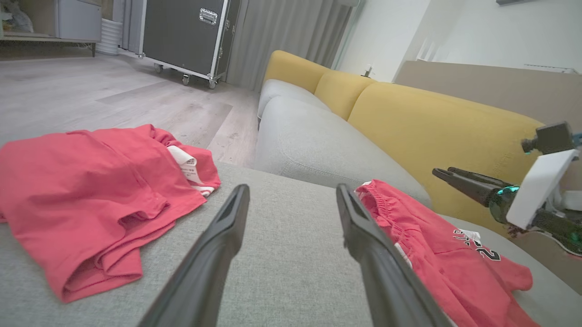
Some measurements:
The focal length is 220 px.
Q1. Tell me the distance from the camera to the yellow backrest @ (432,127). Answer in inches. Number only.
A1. 34.5

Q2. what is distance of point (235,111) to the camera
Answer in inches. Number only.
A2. 81.1

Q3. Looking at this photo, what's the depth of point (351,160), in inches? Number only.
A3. 27.3

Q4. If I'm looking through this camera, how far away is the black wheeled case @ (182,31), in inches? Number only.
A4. 80.7

